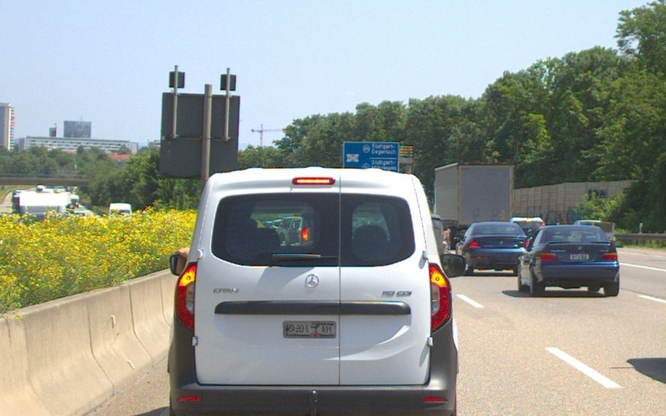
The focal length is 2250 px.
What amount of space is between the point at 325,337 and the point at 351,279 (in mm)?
374

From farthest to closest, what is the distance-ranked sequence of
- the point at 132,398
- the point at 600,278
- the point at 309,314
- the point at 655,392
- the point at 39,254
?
the point at 600,278 > the point at 655,392 > the point at 132,398 > the point at 39,254 > the point at 309,314

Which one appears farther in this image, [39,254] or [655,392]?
[655,392]

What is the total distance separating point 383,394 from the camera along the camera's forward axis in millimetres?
13111

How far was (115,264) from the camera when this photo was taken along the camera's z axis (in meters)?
19.9

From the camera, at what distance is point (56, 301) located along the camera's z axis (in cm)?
1684

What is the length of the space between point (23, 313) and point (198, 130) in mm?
37788

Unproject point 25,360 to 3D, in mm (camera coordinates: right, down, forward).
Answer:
(-1942, 956, 14248)

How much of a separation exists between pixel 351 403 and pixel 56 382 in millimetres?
3022

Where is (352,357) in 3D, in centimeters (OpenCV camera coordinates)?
(11, 87, 1320)

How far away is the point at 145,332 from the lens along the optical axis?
70.1ft

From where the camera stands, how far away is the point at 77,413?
15435 mm

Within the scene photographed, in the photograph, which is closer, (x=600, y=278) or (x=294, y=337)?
(x=294, y=337)

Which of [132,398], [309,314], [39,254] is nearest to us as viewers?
[309,314]

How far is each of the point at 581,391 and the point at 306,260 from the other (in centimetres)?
674

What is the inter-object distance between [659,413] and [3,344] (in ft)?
19.1

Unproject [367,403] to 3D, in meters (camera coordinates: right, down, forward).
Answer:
(0.20, 1.13, 13.05)

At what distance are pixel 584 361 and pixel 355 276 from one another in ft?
34.6

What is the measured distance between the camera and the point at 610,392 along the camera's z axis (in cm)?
1932

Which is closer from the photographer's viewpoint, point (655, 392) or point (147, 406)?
point (147, 406)

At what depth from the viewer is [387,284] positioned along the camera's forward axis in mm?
13118

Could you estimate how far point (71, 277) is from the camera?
56.0ft

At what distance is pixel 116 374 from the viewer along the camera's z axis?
707 inches
